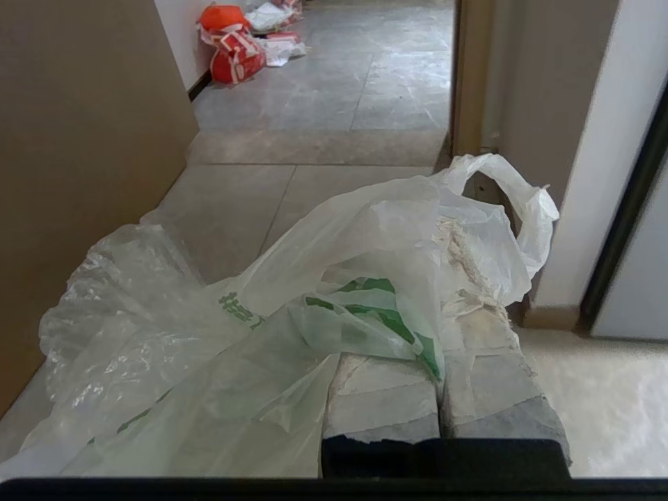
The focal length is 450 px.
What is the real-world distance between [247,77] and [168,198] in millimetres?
960

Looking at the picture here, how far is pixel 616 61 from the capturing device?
57.7cm

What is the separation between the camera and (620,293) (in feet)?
2.621

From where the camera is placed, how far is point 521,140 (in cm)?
106.2

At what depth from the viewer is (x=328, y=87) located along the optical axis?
2.036 m

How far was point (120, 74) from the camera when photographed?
131.7 centimetres

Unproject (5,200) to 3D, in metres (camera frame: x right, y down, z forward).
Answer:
(-0.666, -0.101, 0.982)

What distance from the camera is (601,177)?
0.695m

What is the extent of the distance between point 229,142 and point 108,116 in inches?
20.73

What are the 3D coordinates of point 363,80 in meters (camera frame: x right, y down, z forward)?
(0.137, -0.775, 2.050)

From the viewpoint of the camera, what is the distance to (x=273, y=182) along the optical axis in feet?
4.972

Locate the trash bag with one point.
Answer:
(293, 300)

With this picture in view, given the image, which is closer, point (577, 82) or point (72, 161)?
point (577, 82)

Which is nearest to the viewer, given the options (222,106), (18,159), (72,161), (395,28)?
(18,159)

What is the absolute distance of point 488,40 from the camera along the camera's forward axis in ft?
3.855

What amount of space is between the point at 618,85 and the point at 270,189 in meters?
1.073

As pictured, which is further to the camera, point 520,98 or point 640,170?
point 520,98

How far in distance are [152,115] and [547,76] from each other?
1165mm
